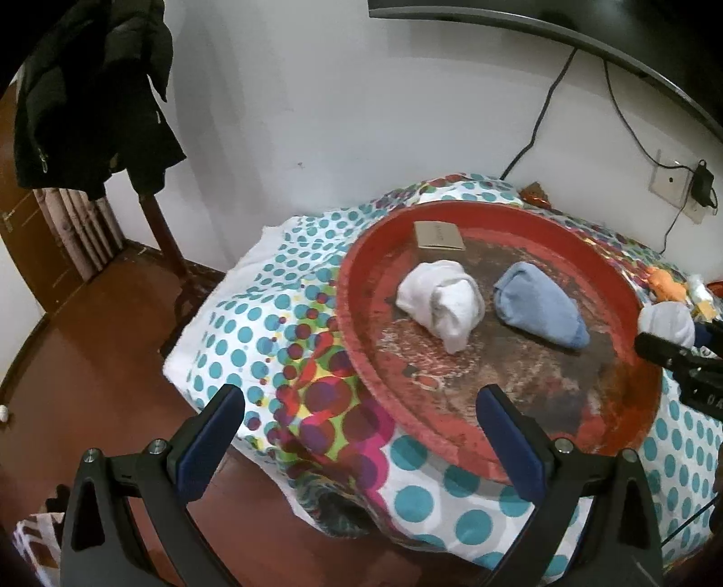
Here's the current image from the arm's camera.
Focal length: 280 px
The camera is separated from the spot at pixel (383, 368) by 203 mm.
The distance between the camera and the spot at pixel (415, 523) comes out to 127 mm.
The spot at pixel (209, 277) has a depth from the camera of 1155 mm.
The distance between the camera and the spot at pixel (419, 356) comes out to 208 mm.
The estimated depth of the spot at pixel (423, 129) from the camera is 421 mm.
